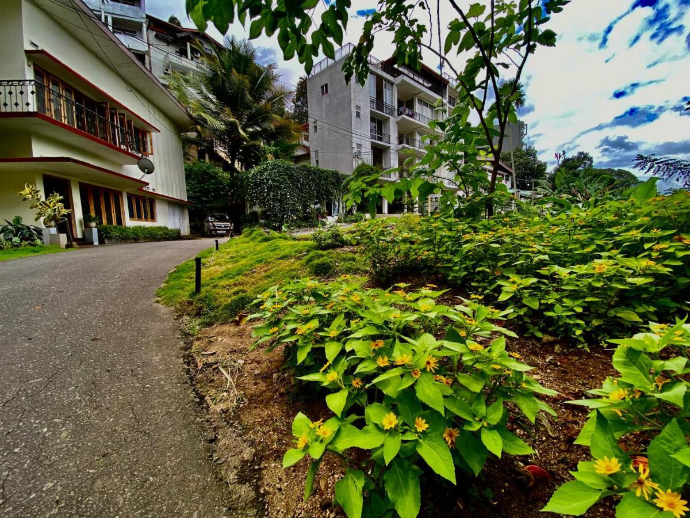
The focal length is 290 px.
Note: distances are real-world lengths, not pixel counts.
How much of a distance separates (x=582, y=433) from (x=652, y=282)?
1300mm

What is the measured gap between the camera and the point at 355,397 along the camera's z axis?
3.31 feet

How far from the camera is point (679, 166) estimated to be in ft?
7.82

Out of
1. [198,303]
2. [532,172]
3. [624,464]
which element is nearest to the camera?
[624,464]

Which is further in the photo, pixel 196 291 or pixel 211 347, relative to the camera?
pixel 196 291

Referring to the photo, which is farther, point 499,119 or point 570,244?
point 499,119

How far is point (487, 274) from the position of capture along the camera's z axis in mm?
2053

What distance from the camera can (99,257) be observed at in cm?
603

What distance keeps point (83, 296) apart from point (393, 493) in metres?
4.16

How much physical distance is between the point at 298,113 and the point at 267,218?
64.7ft

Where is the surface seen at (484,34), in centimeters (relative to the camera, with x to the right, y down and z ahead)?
(111, -180, 229)

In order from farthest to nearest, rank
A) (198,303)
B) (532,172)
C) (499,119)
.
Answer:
(532,172) > (198,303) > (499,119)

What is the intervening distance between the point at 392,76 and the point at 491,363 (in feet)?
83.9

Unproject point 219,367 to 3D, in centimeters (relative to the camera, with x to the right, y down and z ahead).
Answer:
(-83, 72, 190)

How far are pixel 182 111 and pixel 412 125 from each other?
55.3 feet

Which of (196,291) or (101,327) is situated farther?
(196,291)

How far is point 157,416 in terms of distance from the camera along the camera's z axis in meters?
1.50

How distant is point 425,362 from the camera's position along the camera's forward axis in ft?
2.97

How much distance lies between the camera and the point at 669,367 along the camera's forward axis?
2.23 feet

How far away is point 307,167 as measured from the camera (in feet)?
49.8

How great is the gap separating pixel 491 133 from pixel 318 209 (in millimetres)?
13889

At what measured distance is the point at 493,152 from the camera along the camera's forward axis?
8.19 ft

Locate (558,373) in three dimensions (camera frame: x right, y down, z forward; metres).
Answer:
(1.02, 0.55, 1.37)
